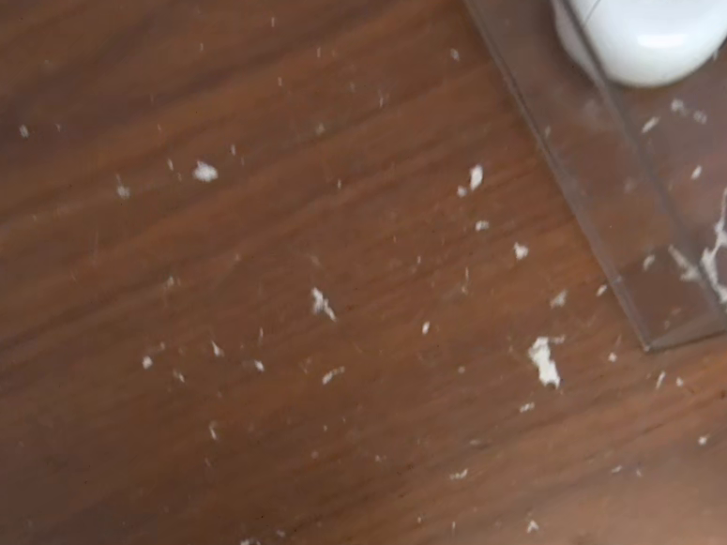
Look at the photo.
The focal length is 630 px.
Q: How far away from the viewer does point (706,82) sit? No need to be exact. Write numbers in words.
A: Two hundred nine millimetres
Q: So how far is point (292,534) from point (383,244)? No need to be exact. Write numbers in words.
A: Eighty-six millimetres
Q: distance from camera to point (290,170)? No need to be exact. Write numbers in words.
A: Two hundred three millimetres
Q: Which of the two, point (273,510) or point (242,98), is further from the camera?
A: Point (242,98)
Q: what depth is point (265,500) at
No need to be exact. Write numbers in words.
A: One hundred eighty-one millimetres
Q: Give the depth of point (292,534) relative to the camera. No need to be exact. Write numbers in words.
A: One hundred seventy-nine millimetres
